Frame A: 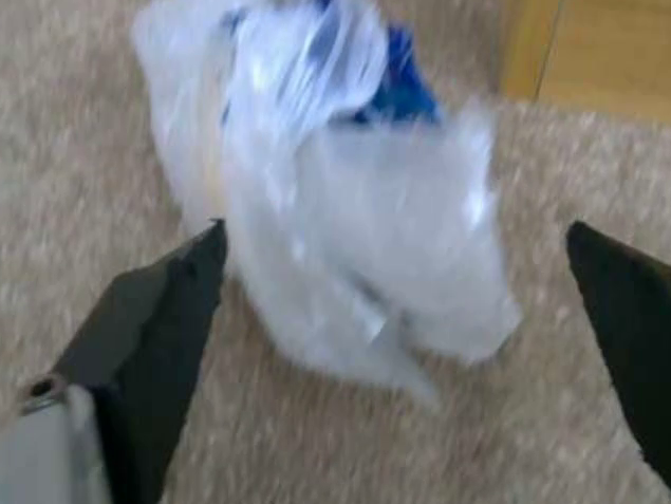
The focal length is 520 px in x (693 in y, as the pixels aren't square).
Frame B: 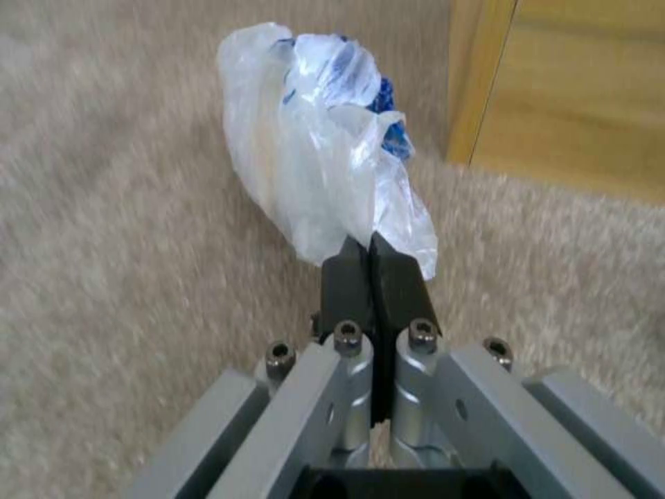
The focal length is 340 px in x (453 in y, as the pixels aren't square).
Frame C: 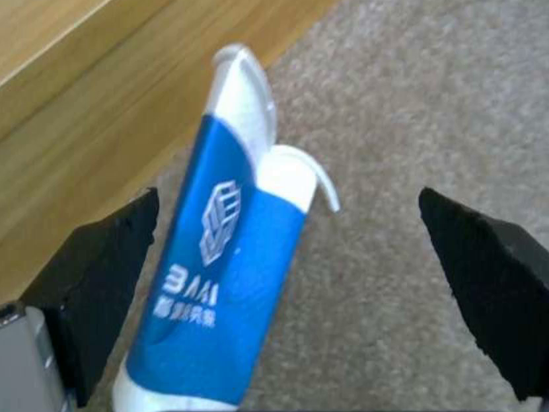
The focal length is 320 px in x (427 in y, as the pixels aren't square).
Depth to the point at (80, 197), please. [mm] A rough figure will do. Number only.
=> 182
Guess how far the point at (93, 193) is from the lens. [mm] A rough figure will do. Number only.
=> 187
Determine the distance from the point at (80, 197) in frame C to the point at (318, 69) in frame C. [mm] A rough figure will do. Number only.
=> 169
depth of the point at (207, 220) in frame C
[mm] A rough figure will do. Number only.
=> 132
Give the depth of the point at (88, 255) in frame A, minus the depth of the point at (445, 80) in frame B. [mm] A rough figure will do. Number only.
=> -92
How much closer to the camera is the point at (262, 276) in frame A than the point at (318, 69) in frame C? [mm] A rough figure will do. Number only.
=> 79
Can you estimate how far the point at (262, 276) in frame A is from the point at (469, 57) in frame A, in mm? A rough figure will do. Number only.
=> 141
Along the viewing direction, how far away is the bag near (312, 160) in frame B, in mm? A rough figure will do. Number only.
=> 138
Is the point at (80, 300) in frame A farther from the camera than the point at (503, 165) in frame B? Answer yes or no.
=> No.
